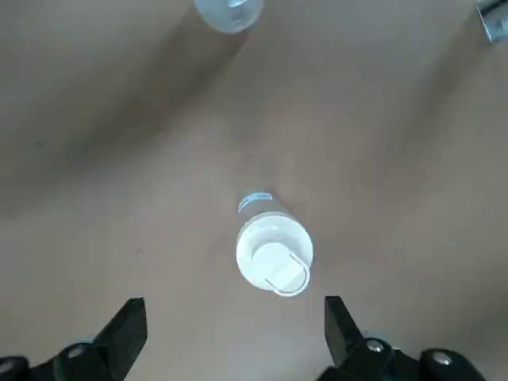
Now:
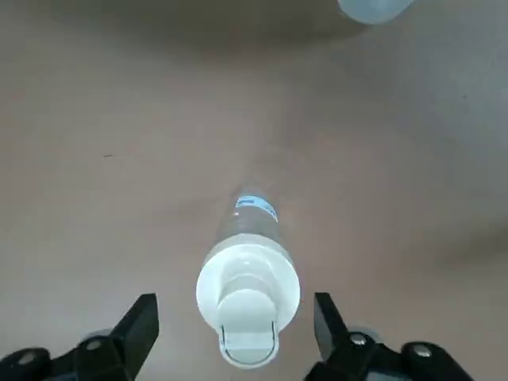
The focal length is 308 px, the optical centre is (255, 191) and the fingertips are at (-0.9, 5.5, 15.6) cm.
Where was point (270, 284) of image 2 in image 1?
[281, 237]
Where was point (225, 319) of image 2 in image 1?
[265, 272]
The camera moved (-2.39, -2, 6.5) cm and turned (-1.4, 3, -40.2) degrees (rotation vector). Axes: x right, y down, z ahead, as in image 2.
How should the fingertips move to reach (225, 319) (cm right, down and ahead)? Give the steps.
Same point in image 1: (265, 272)
Lens distortion: small
Corrected for the turn = (265, 272) rotated by (1.4, -3, 40.2) degrees = (198, 247)
Parallax in y = 247 - 319 = -72 px
Pixels from centre = 247 - 191 = 56 px
Depth = (focal length * move down - pixels from centre * move ahead) / parallax = (308 * (-2) - 56 * 6.5) / (-72) = (-616 - 364) / (-72) = -980 / (-72) = 13.6 cm
Right of the camera = (x - centre x) * depth / focal length = (225 - 255) * 13.6 / 308 = -1.3 cm
Down from the camera = (y - centre y) * depth / focal length = (319 - 191) * 13.6 / 308 = 5.7 cm
From the fingertips = (right, down, depth) - fingertips = (-1.3, 5.7, 13.6) - (-0.9, 5.5, 15.6) = (-0.4, 0.2, -2.0) cm
Between the fingers? yes
